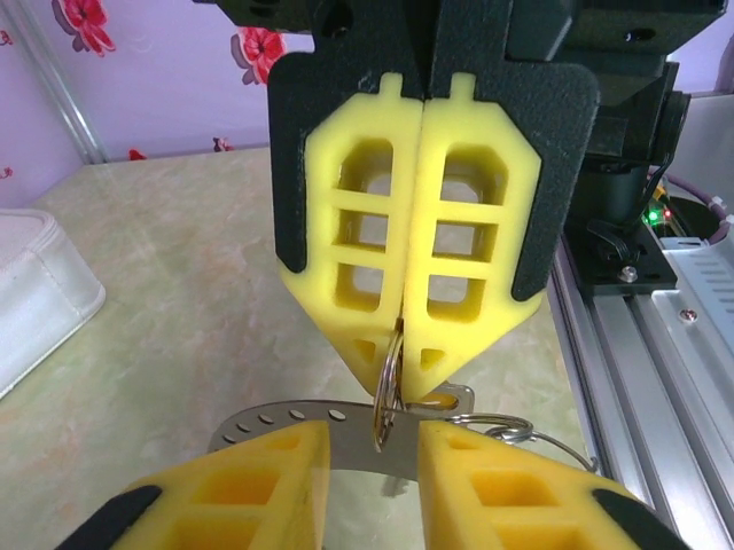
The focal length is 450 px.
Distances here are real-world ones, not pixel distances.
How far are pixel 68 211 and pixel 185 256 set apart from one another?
10.94 inches

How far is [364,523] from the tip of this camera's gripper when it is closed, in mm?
182

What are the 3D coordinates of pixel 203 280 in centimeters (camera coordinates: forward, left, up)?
(44.8, 16.3, -0.6)

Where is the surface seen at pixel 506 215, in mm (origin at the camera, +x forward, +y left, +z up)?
(77, -24, 10)

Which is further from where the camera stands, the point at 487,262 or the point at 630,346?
the point at 630,346

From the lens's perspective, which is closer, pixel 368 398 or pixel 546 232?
pixel 546 232

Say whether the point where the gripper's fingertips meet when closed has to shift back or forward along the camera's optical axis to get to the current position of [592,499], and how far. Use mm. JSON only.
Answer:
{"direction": "back", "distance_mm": 34}

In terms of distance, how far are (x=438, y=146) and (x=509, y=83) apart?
0.55 inches

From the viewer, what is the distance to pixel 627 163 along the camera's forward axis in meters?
0.34

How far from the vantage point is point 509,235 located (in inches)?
3.10

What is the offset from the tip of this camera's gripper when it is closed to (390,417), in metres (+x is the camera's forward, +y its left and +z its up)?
(0.002, -0.004, -0.001)

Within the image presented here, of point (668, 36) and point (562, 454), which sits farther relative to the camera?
point (562, 454)

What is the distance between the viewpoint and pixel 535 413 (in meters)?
0.28

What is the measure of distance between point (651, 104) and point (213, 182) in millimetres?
526

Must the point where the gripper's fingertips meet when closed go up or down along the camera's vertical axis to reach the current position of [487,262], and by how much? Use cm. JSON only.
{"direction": "up", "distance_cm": 3.2}

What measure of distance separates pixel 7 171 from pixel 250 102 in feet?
1.23

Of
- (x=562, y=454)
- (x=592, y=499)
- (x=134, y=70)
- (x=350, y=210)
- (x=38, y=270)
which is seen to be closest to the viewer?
(x=592, y=499)

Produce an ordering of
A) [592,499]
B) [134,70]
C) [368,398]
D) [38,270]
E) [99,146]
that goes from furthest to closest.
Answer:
[99,146] > [134,70] > [38,270] > [368,398] > [592,499]

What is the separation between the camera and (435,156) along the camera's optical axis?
7.5cm

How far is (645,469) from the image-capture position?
0.807 ft

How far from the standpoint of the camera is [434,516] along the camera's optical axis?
3.02 inches

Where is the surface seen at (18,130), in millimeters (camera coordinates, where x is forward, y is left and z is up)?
(684, 534, 222)

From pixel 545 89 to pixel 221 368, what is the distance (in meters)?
0.33

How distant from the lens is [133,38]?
2.253ft

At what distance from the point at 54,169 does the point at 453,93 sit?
87.0 centimetres

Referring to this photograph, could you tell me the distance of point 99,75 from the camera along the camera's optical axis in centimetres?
72.9

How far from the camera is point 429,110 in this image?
0.07m
